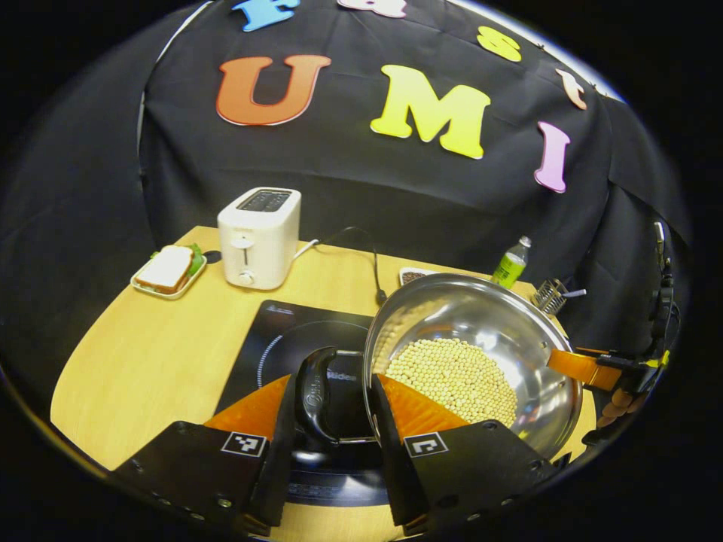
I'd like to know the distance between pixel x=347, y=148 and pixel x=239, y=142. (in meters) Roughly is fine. Estimated: 0.29 m.
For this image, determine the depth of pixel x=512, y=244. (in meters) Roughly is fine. That's 0.72 m.
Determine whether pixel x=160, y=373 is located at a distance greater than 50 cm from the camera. No.
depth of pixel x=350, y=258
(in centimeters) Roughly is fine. It's 61 cm away.
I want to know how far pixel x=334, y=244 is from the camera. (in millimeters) 694 mm or so.
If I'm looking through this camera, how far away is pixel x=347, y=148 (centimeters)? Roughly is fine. I'd estimate 57 cm.
